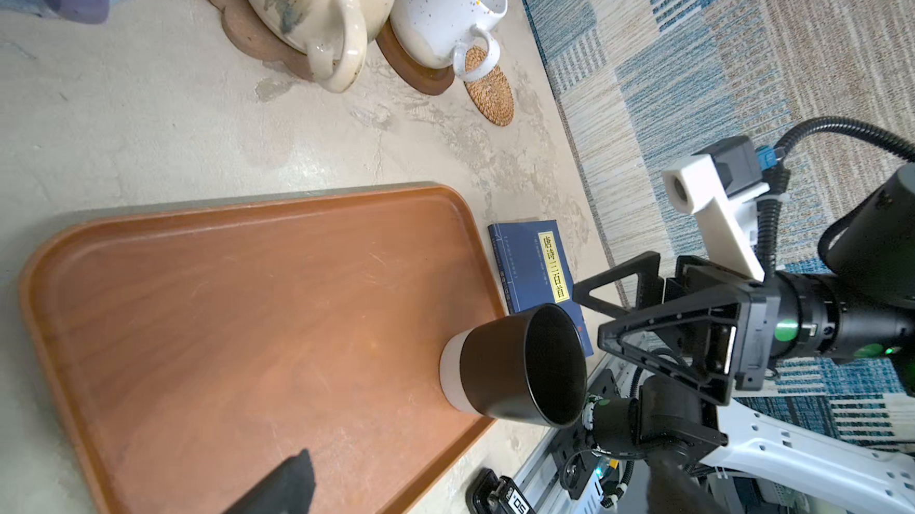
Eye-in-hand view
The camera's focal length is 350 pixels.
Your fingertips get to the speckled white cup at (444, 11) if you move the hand 2.6 centimetres to the left, 15.0 centimetres up and 32.8 centimetres forward.
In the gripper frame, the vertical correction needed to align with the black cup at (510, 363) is 7.3 centimetres down.
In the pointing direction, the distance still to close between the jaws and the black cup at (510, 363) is 13.4 centimetres.
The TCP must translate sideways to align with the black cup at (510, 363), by 2.5 centimetres to the right.
